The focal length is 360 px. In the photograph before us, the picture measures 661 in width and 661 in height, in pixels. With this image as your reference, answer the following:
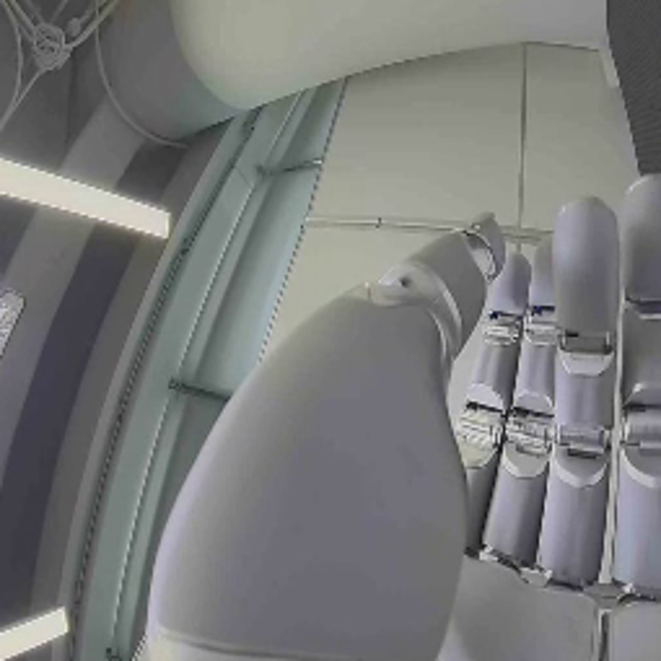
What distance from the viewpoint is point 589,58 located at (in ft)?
3.762

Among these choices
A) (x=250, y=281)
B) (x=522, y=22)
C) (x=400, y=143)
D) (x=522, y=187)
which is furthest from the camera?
(x=250, y=281)

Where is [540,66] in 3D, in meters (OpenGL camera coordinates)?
(0.930, 1.031, -1.298)

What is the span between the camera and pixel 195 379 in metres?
2.057

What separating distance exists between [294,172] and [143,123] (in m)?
0.943

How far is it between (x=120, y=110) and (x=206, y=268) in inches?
35.27

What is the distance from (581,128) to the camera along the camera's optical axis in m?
1.118

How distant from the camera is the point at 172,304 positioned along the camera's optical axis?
1.942 meters

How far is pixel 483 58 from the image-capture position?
4.767 feet

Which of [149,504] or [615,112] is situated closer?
[615,112]

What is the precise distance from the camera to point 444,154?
141.9cm

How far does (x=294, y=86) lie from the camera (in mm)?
1466

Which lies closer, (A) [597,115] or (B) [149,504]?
(A) [597,115]

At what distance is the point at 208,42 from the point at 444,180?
1.150 metres

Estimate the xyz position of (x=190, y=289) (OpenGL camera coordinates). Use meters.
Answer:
(-0.833, 0.196, -2.054)

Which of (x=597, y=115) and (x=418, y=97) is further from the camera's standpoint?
(x=418, y=97)

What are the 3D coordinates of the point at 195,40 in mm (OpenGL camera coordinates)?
(-647, 1017, -1368)

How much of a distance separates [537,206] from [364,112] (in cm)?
103.5

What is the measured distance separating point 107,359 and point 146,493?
62.6cm

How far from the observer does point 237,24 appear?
126.9 cm

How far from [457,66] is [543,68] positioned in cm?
42.6

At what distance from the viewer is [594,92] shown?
1101mm

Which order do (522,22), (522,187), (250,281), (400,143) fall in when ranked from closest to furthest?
(522,22)
(522,187)
(400,143)
(250,281)
